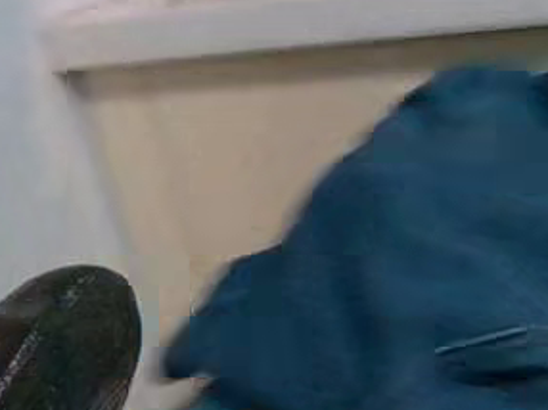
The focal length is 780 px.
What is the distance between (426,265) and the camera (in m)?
0.30

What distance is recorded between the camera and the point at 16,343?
0.07 m

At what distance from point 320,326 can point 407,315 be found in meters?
0.04

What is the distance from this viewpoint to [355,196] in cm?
31.8

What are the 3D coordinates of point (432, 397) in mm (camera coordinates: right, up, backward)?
(59, -71, -284)

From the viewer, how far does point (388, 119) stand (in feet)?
1.15

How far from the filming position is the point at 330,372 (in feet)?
0.98

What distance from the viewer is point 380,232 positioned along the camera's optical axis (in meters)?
0.31

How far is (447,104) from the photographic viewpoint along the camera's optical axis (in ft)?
1.16

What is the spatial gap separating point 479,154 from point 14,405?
0.29 meters

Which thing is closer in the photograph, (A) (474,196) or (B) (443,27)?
(A) (474,196)

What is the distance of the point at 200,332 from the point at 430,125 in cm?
13.7

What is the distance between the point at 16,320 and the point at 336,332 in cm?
23.0

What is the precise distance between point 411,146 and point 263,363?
0.363 feet

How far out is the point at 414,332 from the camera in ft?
0.95

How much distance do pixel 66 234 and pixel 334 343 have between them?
0.28 meters

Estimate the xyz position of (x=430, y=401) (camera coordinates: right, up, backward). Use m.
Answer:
(0.058, -0.073, -0.283)

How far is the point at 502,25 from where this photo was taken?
1.510ft

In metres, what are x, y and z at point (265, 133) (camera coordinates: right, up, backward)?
(-0.005, 0.049, -0.542)
